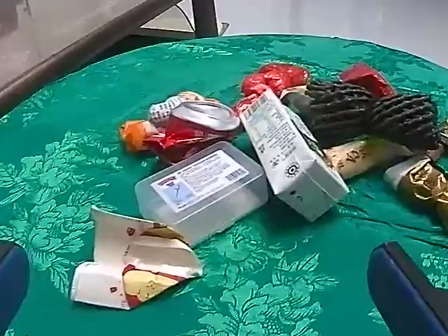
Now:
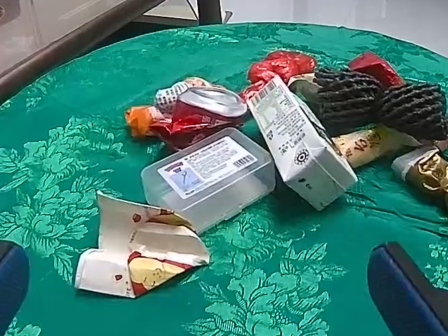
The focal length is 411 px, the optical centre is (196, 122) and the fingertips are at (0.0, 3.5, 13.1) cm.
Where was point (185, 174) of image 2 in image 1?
[178, 188]
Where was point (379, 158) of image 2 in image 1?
[371, 168]
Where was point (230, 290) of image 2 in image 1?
[223, 301]
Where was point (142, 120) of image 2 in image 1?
[136, 134]
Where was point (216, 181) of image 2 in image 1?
[208, 194]
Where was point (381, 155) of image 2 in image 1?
[373, 166]
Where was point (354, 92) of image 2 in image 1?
[345, 104]
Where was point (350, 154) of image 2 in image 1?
[341, 165]
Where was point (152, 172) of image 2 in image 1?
[146, 186]
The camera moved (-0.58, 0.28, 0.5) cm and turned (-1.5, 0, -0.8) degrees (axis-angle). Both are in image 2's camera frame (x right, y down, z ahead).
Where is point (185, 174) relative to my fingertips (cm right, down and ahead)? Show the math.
Match in image 1: (178, 188)
Lens distortion: small
With the camera's turn undone = (178, 188) rotated by (1.5, 0, 0.8) degrees = (177, 177)
Shift in x = 177 − 185 = -8 px, too small to triangulate
Estimated depth ≈ 29.9 cm
Right of the camera = (x − centre x) × depth ÷ focal length = (185 − 196) × 29.9 ÷ 411 = -0.8 cm
Down from the camera = (y − centre y) × depth ÷ focal length = (174 − 122) × 29.9 ÷ 411 = 3.8 cm
Offset = (right, down, depth) − fingertips = (-0.8, 3.8, 29.9) − (0.0, 3.5, 13.1) = (-0.8, 0.3, 16.8) cm
Between the fingers? no
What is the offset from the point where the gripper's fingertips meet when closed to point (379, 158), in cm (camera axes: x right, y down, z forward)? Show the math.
Match in image 1: (371, 168)
Lens distortion: too large to triangulate
Estimated depth ≈ 33.1 cm
Right of the camera ≈ 15.8 cm
Down from the camera ≈ 3.1 cm
Offset = (right, down, depth) − fingertips = (15.8, 3.1, 33.1) − (0.0, 3.5, 13.1) = (15.8, -0.4, 20.0) cm
Between the fingers? no
